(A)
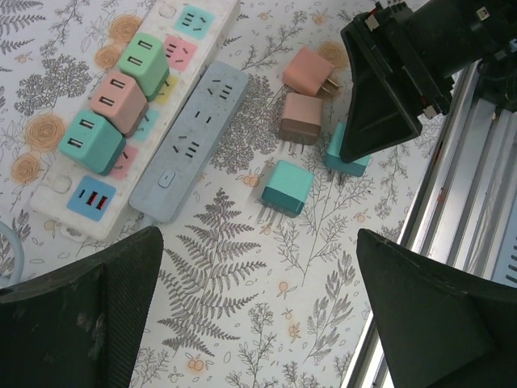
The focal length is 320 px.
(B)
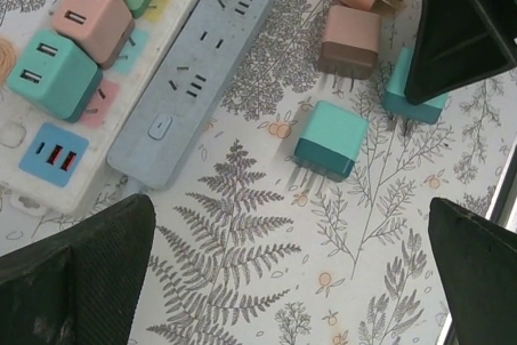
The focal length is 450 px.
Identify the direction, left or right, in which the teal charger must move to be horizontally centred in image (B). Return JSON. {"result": "left"}
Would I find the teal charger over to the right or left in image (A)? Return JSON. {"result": "right"}
